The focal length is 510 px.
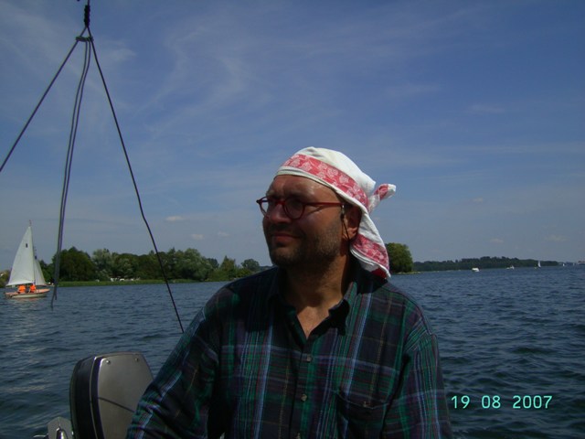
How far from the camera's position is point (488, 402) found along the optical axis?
285 inches

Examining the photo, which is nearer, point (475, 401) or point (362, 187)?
point (362, 187)

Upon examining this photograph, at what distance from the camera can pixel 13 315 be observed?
93.8 ft

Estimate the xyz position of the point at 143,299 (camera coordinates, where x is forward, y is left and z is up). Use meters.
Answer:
(38.41, 11.10, -5.98)

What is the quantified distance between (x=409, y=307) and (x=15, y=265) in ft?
152

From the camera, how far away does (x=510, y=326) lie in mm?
14336

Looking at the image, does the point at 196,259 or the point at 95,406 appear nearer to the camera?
the point at 95,406

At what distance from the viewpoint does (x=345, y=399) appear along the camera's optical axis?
1.93 m

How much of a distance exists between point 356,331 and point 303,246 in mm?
398

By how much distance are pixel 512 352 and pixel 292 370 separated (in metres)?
9.97

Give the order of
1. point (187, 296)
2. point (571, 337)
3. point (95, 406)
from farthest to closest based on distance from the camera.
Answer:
1. point (187, 296)
2. point (571, 337)
3. point (95, 406)

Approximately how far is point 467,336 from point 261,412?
11966 mm

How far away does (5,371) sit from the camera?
11.3m

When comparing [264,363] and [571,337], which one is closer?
[264,363]

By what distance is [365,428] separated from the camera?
6.26ft

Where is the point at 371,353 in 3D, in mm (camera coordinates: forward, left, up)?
(2002, -308, -522)

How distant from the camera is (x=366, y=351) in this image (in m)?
2.01

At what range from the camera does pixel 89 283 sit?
2940 inches

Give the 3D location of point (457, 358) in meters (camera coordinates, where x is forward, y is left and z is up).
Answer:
(10.01, -3.21, -2.71)

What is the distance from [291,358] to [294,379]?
0.26ft

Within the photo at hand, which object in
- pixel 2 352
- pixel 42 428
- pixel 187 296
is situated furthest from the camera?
pixel 187 296

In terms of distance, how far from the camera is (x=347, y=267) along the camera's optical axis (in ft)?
7.40

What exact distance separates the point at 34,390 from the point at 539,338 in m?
10.8
